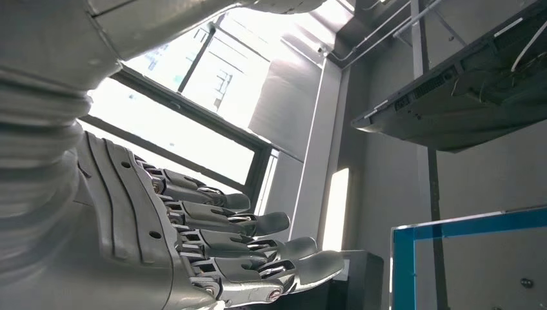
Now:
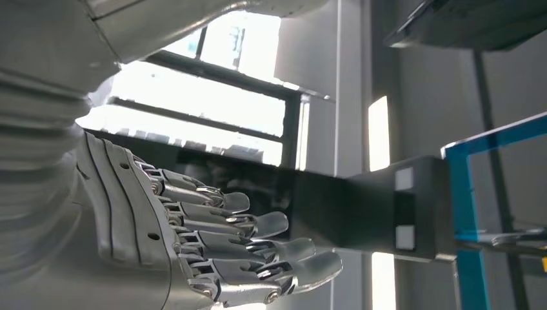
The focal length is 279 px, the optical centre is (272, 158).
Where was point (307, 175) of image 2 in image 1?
hidden
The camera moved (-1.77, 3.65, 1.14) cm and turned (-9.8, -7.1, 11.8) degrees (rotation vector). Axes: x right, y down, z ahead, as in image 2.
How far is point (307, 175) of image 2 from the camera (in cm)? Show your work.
In image 1: hidden, so can't triangulate
Depth by eye: about 58.9 cm
